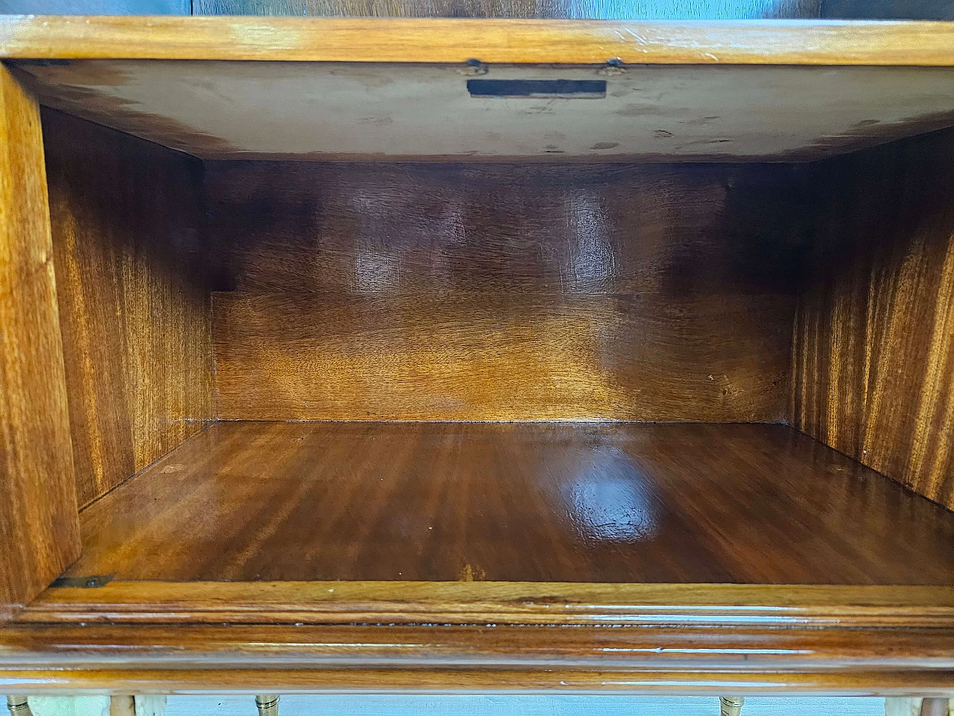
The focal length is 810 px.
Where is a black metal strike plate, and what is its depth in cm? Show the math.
Location: (538, 88)
Opposite edges: (467, 88), (605, 89)
Apparent size = √((605 - 467)² + (89 - 88)²) = 138 px
True size ≈ 10.0 cm
Depth = focal length · true size / apparent size = 810 · 10.0 / 138 = 58.7 cm
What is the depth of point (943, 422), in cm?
68.2
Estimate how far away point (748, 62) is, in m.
0.530
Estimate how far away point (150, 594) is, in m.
0.563
